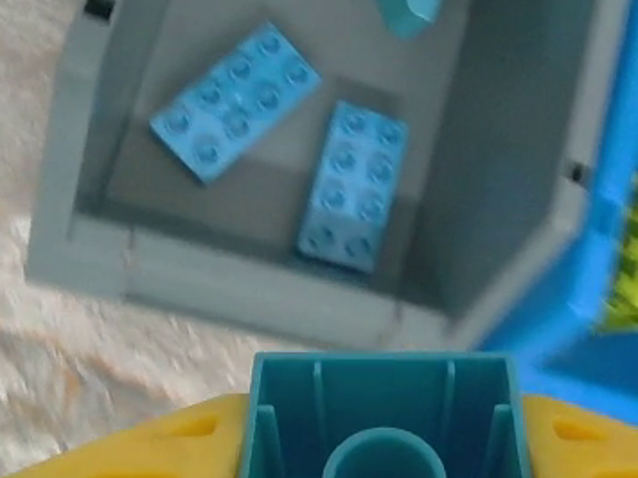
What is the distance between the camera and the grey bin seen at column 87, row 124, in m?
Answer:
0.188 meters
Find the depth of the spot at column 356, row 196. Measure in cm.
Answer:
28.7 centimeters
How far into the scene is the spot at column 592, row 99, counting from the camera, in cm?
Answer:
20.6 centimeters
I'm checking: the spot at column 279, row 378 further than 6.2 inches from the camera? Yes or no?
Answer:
No
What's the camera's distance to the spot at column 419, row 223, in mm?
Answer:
305 millimeters
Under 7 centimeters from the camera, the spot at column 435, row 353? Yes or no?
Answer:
No
